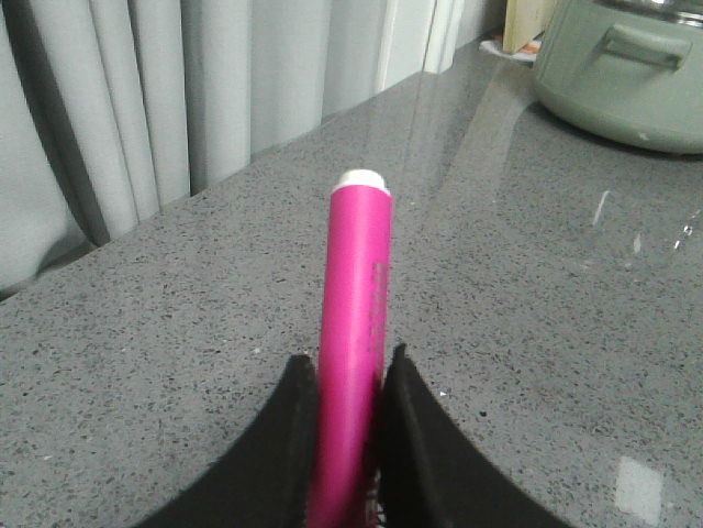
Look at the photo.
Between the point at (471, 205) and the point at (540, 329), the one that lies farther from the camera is the point at (471, 205).
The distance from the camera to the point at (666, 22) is 49 cm.
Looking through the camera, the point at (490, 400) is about 28 cm away.
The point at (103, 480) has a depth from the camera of 22 cm.
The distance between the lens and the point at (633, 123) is 54 cm.
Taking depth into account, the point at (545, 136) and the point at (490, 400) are 37 cm apart.
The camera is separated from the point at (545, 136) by 57 cm.
